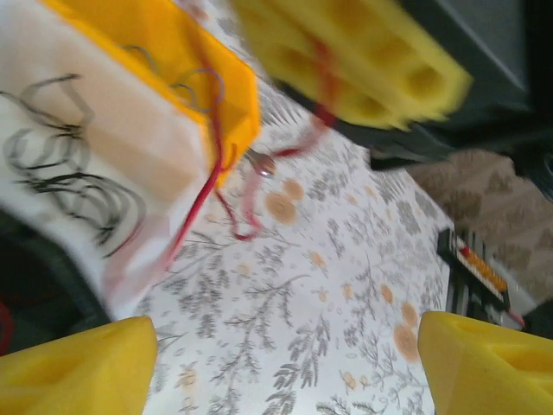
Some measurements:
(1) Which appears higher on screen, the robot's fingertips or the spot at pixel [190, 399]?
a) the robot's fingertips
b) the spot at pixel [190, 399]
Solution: a) the robot's fingertips
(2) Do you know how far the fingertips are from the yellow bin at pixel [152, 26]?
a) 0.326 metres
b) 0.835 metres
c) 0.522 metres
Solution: a) 0.326 metres
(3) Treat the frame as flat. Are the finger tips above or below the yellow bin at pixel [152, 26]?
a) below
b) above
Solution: a) below
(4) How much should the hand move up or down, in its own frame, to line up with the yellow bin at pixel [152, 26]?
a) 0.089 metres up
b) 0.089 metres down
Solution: a) 0.089 metres up
